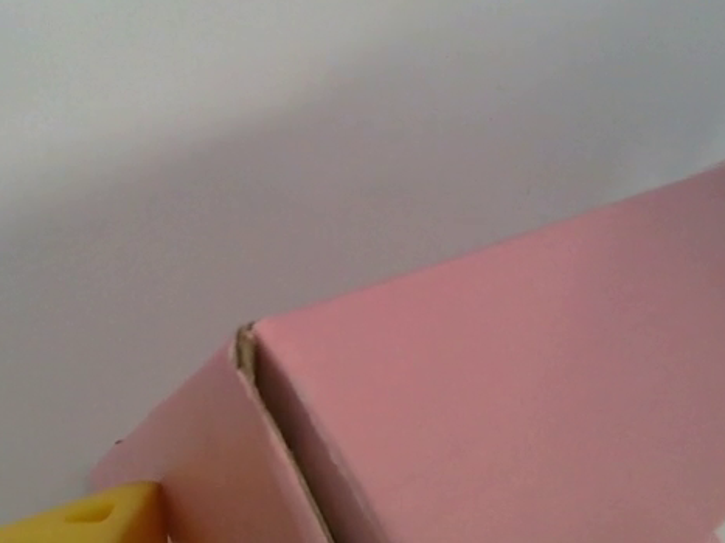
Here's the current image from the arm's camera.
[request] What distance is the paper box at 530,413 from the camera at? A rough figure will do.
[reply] It's about 0.07m away.
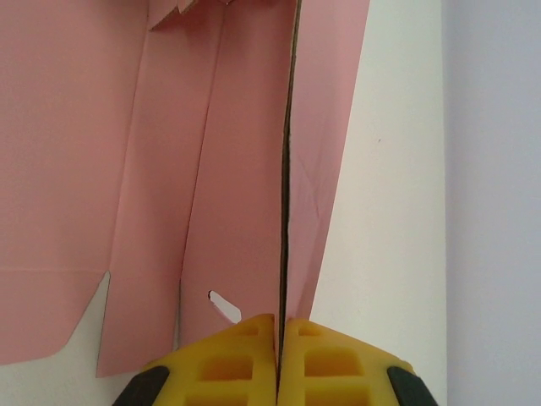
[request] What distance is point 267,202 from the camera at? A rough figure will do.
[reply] It's about 0.14m away.
